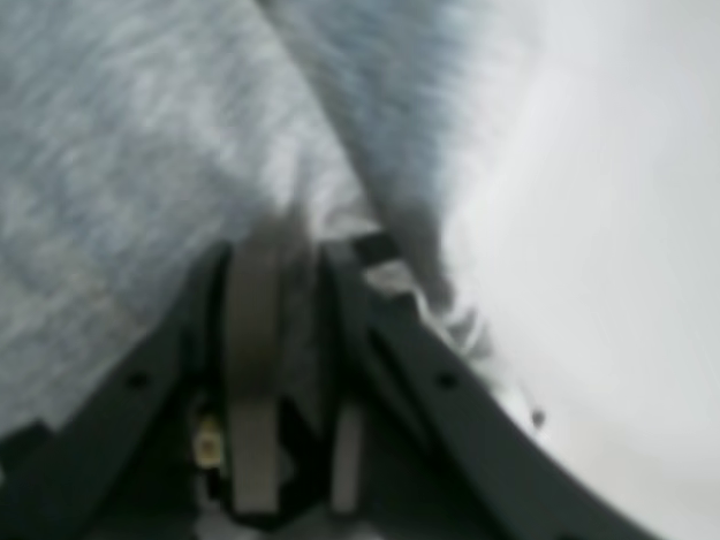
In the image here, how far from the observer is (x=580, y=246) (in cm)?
11.9

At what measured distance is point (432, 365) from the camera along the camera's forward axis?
8.5 centimetres

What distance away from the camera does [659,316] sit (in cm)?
11.5

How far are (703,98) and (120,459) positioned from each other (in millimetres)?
109

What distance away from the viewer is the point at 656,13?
0.118m

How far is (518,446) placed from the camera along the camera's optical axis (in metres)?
0.071

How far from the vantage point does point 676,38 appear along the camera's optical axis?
117 mm

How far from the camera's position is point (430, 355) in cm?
8.8

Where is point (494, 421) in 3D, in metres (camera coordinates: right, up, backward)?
(0.016, -0.018, -0.075)

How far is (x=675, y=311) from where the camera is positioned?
0.375 feet

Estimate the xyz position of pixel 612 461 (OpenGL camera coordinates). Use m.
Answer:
(0.045, -0.034, -0.116)

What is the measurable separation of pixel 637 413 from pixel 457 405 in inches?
2.11

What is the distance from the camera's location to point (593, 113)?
4.72 inches

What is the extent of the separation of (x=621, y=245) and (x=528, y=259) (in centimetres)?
1.6

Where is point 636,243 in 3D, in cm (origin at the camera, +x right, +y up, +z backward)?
(4.8, 0.4, -11.7)

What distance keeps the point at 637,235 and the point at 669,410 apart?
0.102 feet
